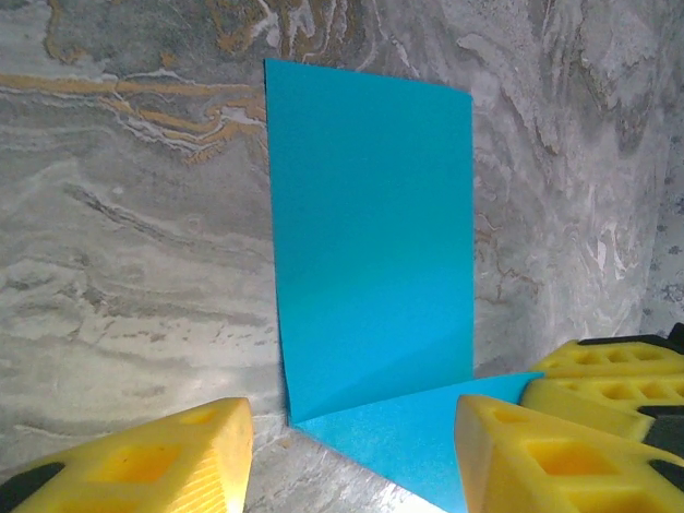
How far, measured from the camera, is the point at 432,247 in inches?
6.48

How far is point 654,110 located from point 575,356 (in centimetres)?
35.4

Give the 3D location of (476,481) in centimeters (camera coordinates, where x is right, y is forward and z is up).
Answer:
(2.6, 8.0, -4.3)

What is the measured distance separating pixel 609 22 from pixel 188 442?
341 mm

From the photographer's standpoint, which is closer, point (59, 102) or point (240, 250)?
point (59, 102)

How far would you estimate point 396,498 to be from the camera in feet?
0.574

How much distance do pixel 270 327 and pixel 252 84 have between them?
0.062m

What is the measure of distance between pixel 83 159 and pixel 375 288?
93 mm

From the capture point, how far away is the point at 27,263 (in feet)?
0.247

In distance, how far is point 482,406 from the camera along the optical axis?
82mm

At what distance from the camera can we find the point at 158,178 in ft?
0.294

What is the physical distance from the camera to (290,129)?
0.364 feet

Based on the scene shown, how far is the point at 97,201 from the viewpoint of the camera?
0.082 metres

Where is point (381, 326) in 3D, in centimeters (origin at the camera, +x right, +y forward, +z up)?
(1.4, 14.9, -2.5)

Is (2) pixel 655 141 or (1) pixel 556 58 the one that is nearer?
(1) pixel 556 58

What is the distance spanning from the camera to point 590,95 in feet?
0.889

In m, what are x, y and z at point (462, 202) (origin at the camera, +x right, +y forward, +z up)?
(0.049, 0.175, 0.022)

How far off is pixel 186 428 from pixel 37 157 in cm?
5.4

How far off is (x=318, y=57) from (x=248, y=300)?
67 millimetres

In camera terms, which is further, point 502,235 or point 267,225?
point 502,235

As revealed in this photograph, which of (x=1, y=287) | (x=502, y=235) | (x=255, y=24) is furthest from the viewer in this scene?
(x=502, y=235)

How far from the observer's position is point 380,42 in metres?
0.130

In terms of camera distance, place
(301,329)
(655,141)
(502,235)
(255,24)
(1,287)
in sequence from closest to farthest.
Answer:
(1,287), (255,24), (301,329), (502,235), (655,141)
